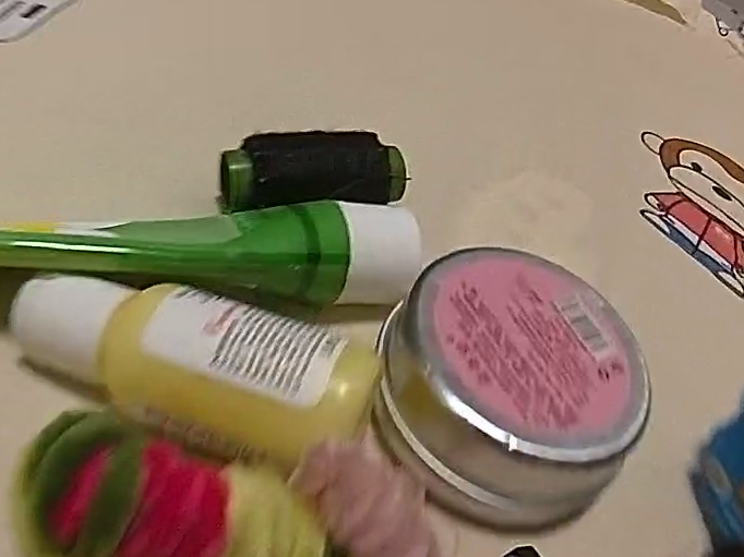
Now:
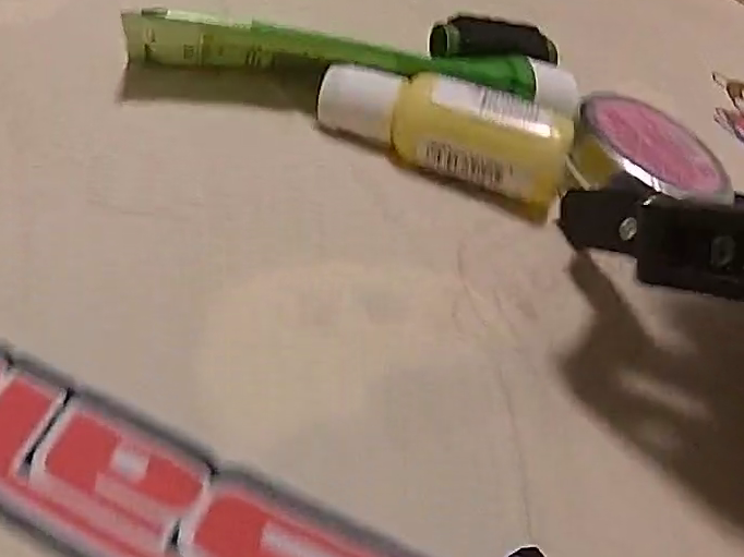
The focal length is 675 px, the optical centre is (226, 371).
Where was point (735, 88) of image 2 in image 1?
[671, 150]
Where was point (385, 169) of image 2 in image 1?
hidden
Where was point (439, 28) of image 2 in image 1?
[227, 160]
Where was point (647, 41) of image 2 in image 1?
[555, 101]
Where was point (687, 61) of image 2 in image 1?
[610, 121]
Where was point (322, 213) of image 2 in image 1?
out of view
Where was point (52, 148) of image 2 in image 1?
out of view
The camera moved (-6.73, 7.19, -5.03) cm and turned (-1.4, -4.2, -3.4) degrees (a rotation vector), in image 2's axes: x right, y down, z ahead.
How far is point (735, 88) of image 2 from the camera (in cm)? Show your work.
In image 1: (671, 150)
Lens distortion: too large to triangulate
Depth by eye ≈ 29.2 cm
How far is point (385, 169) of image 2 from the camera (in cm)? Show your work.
In image 1: hidden, so can't triangulate
Depth by eye ≈ 19.9 cm
